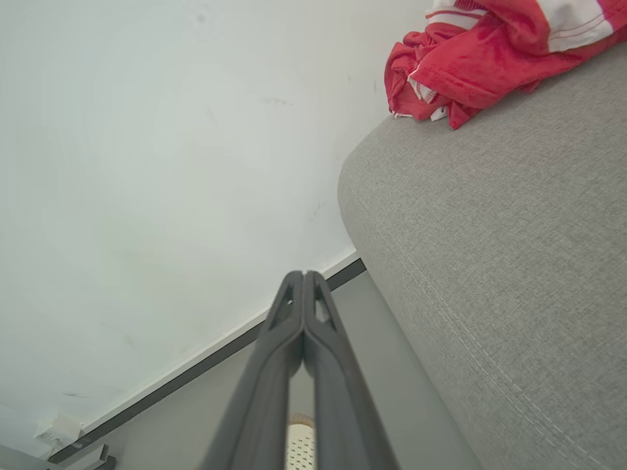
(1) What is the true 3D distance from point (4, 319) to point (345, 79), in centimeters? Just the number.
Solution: 85.6
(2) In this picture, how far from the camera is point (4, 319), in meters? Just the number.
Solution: 0.655
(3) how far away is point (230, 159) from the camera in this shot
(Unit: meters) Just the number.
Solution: 0.583
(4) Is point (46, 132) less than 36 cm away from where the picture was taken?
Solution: No
